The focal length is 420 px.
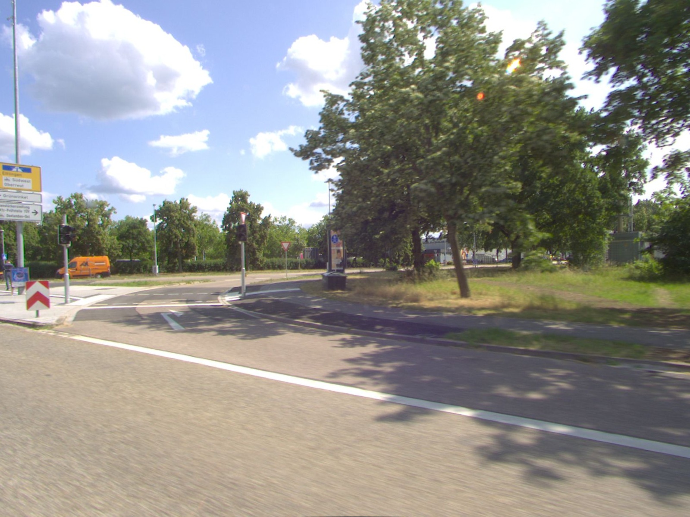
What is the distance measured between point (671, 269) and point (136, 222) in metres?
58.8

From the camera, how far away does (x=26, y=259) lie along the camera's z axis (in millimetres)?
62768

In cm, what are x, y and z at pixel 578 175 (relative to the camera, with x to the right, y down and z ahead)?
(1638, -554, 2944)

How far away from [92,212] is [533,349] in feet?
188

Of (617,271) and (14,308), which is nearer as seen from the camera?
(14,308)

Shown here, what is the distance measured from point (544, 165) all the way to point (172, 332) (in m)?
10.4

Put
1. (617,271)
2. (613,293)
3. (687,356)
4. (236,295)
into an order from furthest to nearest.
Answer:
(617,271)
(236,295)
(613,293)
(687,356)

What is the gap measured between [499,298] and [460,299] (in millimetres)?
1457

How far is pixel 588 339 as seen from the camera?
8.17 m

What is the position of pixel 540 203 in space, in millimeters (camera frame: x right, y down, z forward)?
(14311, -3820, 30809)

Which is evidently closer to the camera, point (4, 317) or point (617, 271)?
point (4, 317)

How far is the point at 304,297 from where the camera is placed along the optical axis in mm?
17055

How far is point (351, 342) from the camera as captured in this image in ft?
28.2

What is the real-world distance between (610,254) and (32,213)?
1684 inches

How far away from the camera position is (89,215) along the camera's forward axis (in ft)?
171

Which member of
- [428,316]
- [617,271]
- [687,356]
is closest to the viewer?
[687,356]

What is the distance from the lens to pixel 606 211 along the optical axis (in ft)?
111

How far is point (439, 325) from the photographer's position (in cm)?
1016

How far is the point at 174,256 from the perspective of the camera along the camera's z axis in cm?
5902

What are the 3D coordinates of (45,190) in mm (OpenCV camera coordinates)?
(-14385, -3141, 20638)

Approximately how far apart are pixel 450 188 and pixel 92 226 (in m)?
49.9

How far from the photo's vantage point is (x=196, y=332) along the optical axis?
32.2ft

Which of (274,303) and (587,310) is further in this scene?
(274,303)
